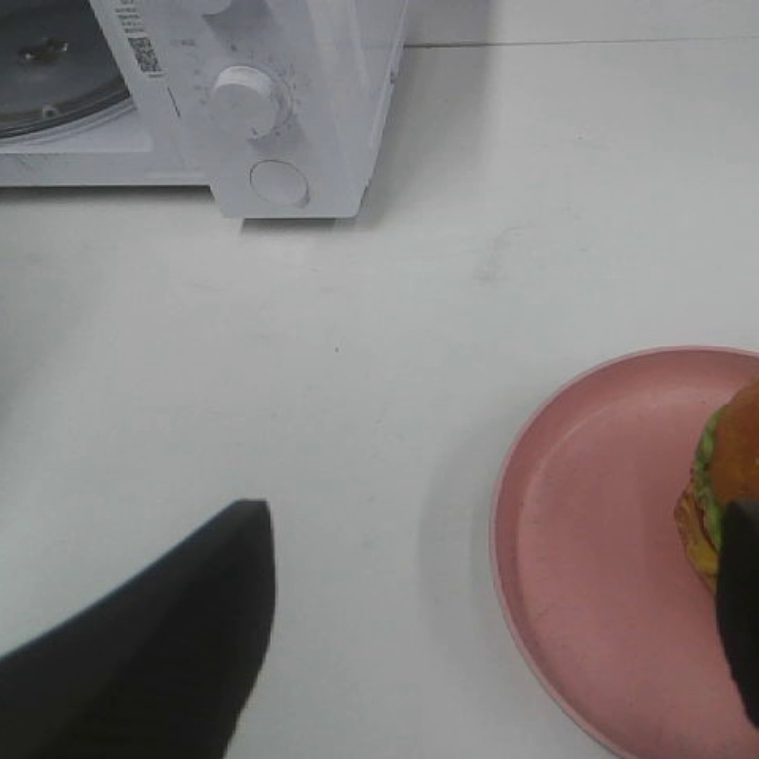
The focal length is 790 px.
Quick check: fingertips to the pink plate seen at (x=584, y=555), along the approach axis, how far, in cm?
roughly 20.8 cm
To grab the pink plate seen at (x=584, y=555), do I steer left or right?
right
